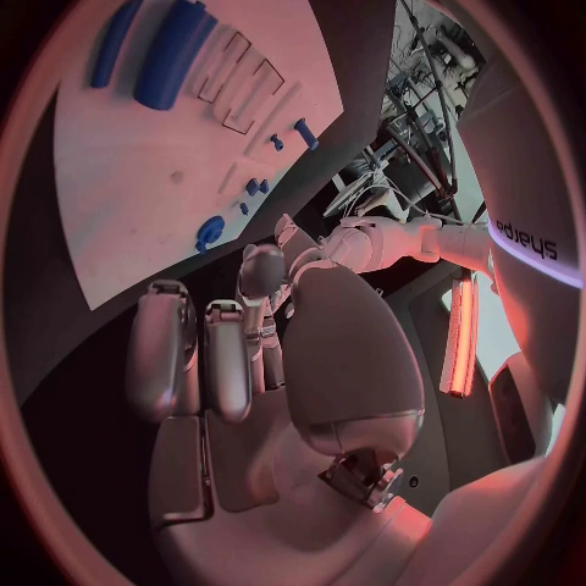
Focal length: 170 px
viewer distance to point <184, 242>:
27.2 cm
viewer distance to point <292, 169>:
35.1 cm
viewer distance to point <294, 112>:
18.0 cm
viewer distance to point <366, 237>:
33.4 cm
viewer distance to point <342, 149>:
42.6 cm
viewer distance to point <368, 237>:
33.5 cm
